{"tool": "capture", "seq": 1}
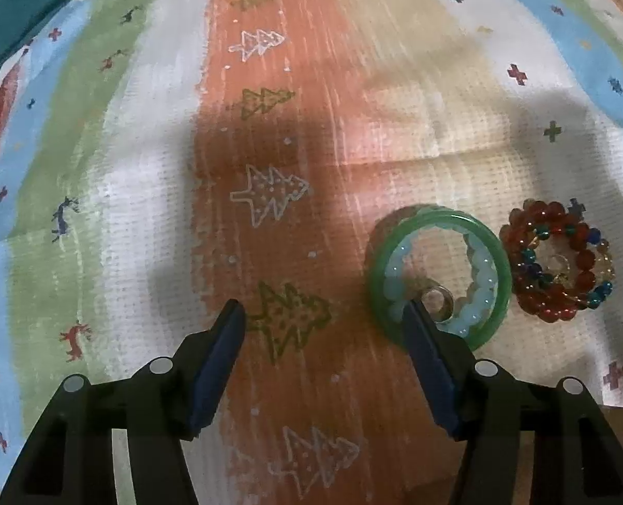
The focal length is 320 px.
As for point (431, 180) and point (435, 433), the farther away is point (431, 180).
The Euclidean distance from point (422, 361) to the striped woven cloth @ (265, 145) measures 13.5 cm.
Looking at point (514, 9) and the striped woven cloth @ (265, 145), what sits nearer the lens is the striped woven cloth @ (265, 145).
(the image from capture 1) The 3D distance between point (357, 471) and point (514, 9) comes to 39.3 cm.
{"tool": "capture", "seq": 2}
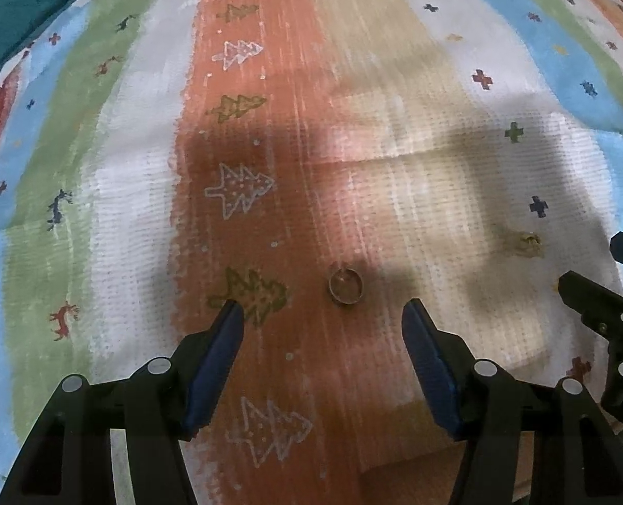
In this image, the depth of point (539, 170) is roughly 17.4 cm.
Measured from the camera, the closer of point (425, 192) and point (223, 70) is point (425, 192).
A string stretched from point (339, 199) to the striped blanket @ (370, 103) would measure 7.4 cm.
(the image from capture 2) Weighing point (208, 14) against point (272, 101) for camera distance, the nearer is point (272, 101).
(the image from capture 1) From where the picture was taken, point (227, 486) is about 12.2 cm away.
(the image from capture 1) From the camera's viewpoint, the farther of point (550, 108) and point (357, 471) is point (550, 108).
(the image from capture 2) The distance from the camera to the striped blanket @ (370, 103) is 19.3 cm.
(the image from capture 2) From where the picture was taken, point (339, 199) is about 17.8 cm away.
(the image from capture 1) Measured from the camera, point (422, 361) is 9.2 cm away.
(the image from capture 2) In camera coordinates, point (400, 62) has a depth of 20.4 cm.
